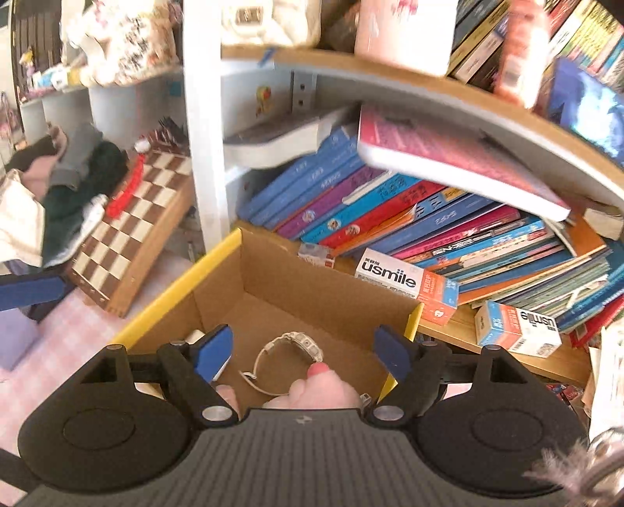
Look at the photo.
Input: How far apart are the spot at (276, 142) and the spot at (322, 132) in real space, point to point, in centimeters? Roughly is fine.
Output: They're about 6 cm apart.
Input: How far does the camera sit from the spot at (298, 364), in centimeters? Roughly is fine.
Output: Looks like 36 cm.
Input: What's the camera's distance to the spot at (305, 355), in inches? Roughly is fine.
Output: That's 14 in.
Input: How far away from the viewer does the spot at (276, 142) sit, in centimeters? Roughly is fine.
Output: The camera is 33 cm from the spot at (276, 142).
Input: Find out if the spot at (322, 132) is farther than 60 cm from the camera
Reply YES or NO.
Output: NO.
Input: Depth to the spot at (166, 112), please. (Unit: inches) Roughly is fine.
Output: Its depth is about 26 in.
